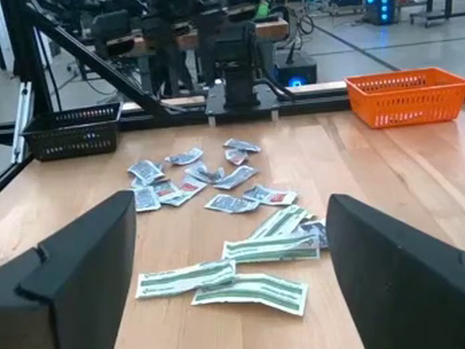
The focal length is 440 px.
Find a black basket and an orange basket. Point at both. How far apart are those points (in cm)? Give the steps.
Black basket: at (66, 134), depth ≈ 67.7 cm
Orange basket: at (408, 96), depth ≈ 62.7 cm
Difference across the image ≈ 51.2 cm
Depth difference = 67.7 - 62.7 = 5.0 cm
Total distance = √(difference across the image² + depth difference²) = √(51.2² + 5.0²) = 51.4 cm
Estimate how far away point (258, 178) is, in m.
0.542
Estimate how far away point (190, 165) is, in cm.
60.8
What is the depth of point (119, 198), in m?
0.100
